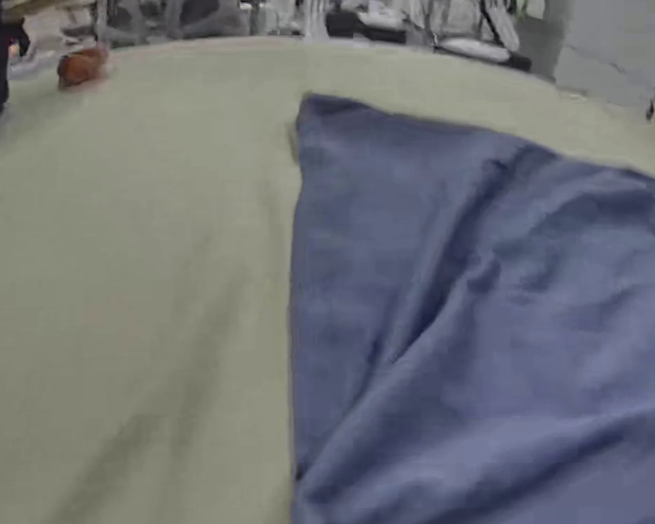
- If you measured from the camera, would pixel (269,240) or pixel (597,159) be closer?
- Pixel (269,240)
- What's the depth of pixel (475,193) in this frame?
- 0.240 meters
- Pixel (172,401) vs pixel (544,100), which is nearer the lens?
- Pixel (172,401)
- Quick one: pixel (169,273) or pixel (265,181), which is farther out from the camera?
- Pixel (265,181)
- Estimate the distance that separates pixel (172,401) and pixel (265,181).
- 0.182 meters
